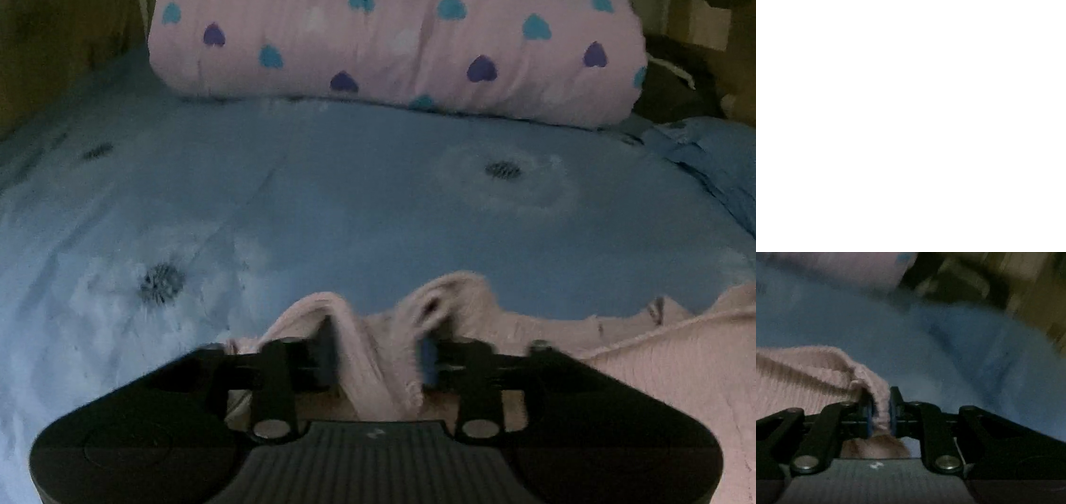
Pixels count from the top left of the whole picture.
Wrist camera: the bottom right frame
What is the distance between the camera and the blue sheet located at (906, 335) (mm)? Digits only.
472
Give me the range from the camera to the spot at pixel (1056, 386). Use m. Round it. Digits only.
0.38
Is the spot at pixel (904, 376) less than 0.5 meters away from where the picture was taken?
Yes.
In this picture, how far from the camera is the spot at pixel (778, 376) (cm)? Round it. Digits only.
15
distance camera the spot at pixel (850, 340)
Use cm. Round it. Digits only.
34
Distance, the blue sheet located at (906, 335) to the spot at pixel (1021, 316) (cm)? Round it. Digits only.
62
